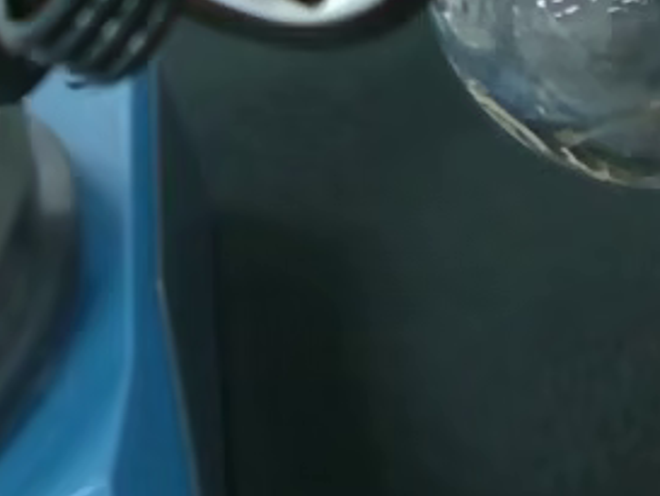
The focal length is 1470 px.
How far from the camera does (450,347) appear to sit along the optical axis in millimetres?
329

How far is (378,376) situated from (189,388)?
51 millimetres

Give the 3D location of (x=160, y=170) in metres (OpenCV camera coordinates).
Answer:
(-0.037, -0.017, 0.327)

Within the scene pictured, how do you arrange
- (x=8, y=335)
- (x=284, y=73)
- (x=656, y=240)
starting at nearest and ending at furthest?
(x=8, y=335), (x=656, y=240), (x=284, y=73)

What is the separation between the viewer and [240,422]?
0.34m

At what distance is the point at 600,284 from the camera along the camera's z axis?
32.1 centimetres

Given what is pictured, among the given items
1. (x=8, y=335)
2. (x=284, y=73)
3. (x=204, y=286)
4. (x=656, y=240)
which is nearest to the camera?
(x=8, y=335)

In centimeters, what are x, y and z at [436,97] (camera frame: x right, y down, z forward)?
(2.8, -4.0, 39.2)

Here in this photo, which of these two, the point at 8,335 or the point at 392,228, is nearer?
the point at 8,335

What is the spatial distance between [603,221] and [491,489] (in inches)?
2.83

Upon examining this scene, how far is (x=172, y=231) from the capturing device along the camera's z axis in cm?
33.2

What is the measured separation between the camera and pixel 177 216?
34.5 cm

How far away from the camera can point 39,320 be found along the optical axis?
0.943ft

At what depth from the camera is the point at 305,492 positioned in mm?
320

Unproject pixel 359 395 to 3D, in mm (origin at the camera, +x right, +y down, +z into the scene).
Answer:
(7, 33, 333)

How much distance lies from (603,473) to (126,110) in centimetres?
13.2

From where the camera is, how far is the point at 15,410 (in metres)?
0.28

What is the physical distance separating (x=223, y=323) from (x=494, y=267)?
0.235 ft

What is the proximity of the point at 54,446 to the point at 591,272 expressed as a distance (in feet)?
0.41

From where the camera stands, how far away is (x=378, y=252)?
36.2 cm

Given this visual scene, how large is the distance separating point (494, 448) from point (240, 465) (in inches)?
2.44

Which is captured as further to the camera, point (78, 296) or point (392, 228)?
point (392, 228)
